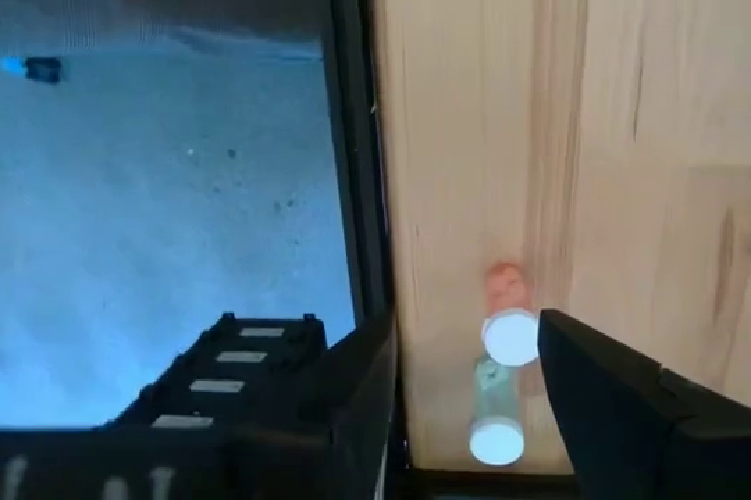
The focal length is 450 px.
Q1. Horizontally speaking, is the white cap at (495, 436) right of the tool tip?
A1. Yep

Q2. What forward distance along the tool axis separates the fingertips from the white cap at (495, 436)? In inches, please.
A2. 3 inches

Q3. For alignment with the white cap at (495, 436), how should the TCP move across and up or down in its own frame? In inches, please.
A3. Right by 1 inch / down by 4 inches

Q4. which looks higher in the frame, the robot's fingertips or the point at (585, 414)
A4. The robot's fingertips

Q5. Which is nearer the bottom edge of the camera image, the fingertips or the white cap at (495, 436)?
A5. The white cap at (495, 436)

